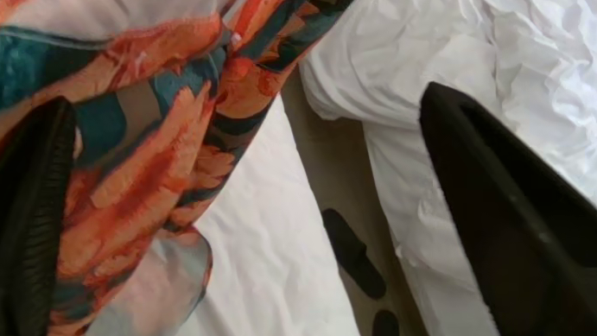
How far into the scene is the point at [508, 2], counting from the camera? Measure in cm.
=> 125.8 cm
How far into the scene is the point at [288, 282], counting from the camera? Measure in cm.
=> 78.0 cm
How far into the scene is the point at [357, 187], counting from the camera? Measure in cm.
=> 174.8 cm
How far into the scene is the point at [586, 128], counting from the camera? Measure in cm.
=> 116.0 cm
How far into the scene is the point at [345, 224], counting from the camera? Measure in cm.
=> 165.8 cm
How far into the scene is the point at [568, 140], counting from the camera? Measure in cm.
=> 113.5 cm
